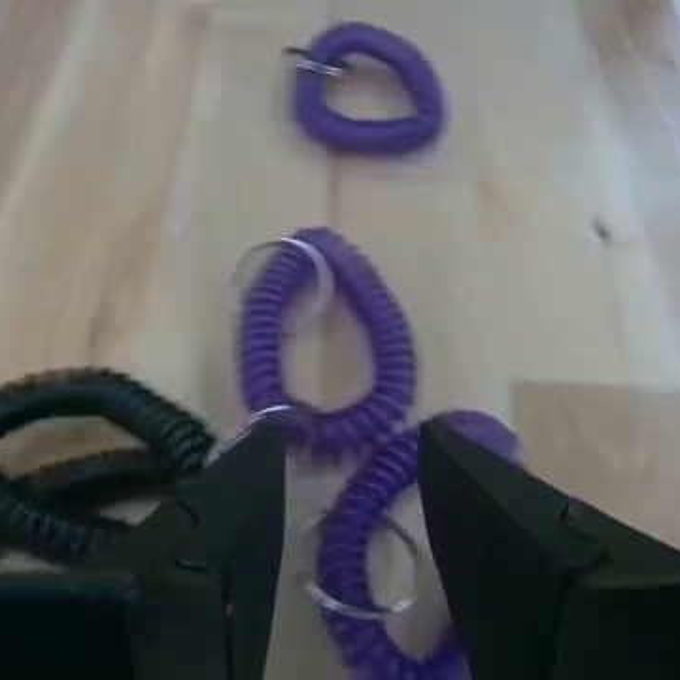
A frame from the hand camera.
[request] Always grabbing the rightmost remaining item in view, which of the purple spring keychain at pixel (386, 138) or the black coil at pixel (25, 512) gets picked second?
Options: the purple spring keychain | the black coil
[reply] the black coil
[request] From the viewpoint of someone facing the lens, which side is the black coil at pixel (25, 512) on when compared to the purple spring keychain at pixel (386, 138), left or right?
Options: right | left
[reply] right
